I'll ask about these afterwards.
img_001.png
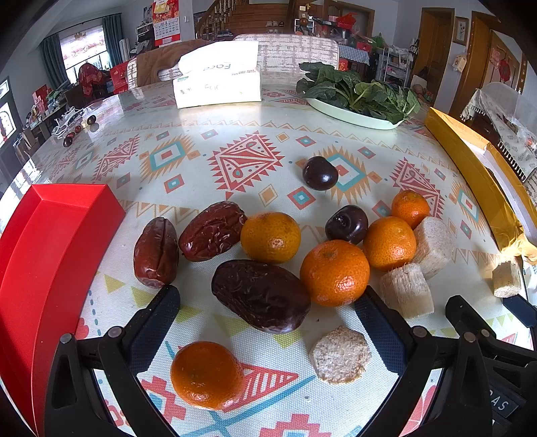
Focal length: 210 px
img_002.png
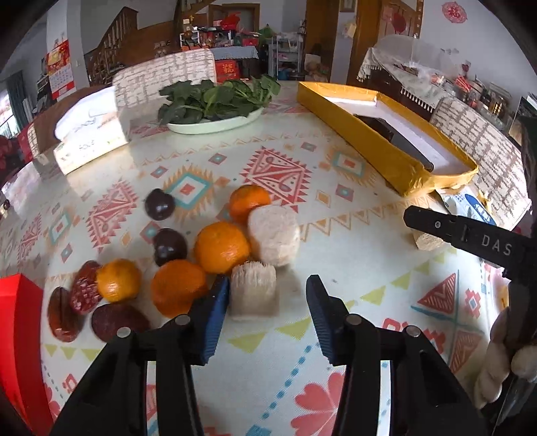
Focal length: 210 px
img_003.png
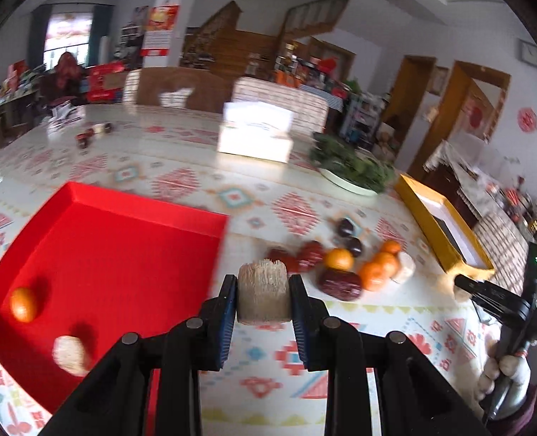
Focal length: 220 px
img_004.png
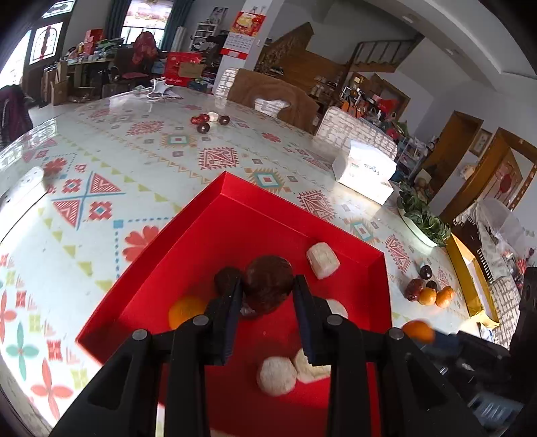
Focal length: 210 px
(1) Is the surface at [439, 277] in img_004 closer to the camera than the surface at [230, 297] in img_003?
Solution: No.
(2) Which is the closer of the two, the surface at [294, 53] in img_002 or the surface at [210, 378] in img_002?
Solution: The surface at [210, 378] in img_002.
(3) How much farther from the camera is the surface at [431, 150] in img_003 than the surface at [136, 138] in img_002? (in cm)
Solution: 176.9cm.
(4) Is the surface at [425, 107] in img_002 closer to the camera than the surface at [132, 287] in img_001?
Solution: No.
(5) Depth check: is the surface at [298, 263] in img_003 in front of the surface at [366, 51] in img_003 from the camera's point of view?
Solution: Yes.
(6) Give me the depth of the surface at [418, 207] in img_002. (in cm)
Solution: 13.6cm.
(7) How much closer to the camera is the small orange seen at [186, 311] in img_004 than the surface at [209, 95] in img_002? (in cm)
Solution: 12.1cm.
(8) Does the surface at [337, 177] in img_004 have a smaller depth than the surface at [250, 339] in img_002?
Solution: No.
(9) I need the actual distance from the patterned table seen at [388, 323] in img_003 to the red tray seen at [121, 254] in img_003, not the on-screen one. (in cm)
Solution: 30.6cm.
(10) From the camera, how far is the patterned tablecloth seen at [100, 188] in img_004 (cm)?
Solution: 19.4cm.
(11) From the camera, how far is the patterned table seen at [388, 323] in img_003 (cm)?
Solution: 20.6cm.
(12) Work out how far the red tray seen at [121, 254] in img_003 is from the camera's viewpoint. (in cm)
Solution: 18.7cm.
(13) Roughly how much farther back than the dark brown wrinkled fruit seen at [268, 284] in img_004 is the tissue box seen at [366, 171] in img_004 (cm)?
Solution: 30.1cm.
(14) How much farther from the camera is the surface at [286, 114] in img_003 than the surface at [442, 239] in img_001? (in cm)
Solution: 30.9cm.
